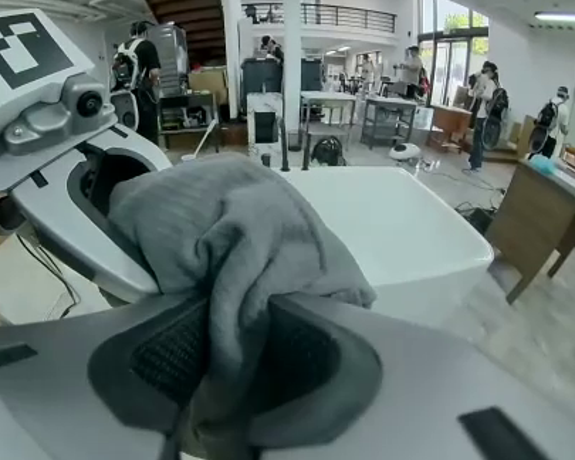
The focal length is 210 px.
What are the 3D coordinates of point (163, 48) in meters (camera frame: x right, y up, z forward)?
(-1.739, 2.628, 2.066)

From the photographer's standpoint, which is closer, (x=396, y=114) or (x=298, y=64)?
(x=298, y=64)

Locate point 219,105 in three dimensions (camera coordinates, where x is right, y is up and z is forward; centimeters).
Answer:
(-93.5, 176.1, 259.1)

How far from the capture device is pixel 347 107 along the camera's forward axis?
281.1cm

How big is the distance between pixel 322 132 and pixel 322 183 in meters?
2.175

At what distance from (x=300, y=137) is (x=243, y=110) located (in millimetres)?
1042

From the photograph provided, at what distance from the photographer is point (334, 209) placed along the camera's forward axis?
114.1 cm

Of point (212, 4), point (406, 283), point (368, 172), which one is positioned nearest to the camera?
point (406, 283)

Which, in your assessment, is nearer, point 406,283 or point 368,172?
point 406,283

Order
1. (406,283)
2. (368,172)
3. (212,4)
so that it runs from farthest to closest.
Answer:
(212,4)
(368,172)
(406,283)

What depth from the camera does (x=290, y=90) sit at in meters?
2.541

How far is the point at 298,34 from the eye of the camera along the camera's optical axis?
82.61 inches

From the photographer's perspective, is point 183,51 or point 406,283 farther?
point 183,51

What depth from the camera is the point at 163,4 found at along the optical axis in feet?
6.041

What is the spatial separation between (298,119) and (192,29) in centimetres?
278.6

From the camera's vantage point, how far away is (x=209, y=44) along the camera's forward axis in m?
3.062

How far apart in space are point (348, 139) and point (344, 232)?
234.6 cm

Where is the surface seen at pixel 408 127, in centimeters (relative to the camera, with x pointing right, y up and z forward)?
(200.3, 153.2, 305.7)

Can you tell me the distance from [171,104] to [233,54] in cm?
128.8

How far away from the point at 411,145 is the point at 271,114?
1.947 metres

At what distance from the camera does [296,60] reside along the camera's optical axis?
230.4 cm

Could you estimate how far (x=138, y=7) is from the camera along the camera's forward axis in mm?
1853

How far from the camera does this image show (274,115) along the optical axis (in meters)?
2.401
